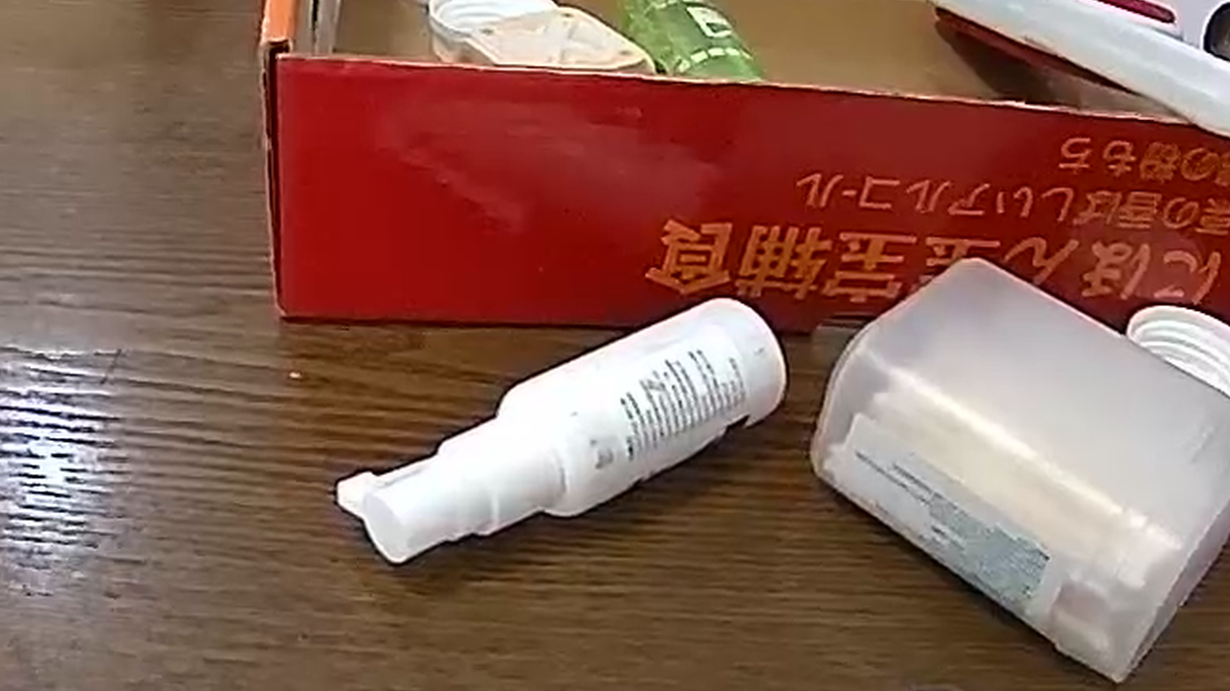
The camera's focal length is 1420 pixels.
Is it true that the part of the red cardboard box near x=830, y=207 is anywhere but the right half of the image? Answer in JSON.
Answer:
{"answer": "no"}
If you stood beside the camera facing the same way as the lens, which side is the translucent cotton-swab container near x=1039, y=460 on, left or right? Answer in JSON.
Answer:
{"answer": "right"}
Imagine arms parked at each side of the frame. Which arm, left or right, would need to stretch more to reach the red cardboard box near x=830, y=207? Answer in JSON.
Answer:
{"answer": "left"}
